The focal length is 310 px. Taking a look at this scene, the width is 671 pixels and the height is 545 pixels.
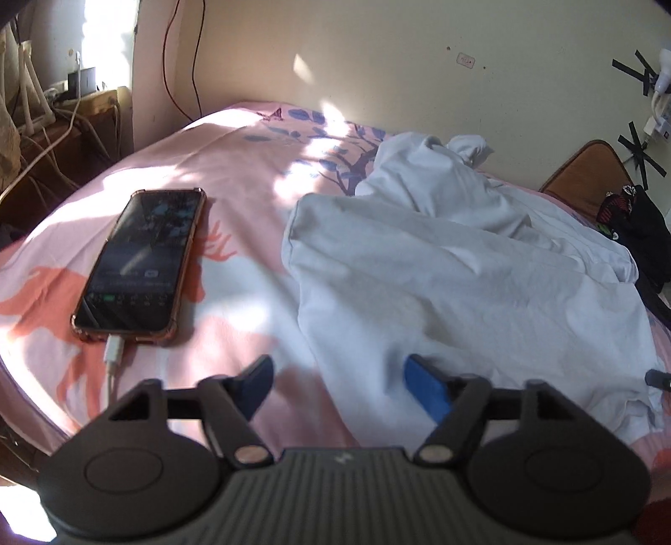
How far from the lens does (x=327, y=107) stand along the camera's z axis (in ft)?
1.767

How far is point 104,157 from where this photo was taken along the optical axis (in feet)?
1.292

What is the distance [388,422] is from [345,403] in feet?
0.076

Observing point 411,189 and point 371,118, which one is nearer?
point 411,189

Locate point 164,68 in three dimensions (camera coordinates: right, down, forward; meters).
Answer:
(-0.342, -0.420, 0.410)

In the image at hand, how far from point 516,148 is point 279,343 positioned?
0.627 m

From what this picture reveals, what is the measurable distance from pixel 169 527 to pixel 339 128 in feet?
2.001

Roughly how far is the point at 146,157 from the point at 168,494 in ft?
1.259

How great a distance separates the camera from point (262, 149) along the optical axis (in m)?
0.372

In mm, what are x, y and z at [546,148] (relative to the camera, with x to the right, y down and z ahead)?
(435, -302, 518)

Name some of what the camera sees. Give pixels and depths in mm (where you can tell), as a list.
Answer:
- pink patterned bedsheet [235,168]: 315 mm
- wooden side table [55,126]
- crumpled white garment [440,260]
- phone [143,260]: 184 mm

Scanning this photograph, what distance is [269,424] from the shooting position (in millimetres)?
142

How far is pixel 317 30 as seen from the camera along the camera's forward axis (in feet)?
1.402

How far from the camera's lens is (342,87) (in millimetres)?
507

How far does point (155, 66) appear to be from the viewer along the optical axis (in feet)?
1.260

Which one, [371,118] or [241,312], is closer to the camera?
[241,312]

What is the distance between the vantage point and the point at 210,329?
0.172 meters

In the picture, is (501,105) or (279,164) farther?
(501,105)
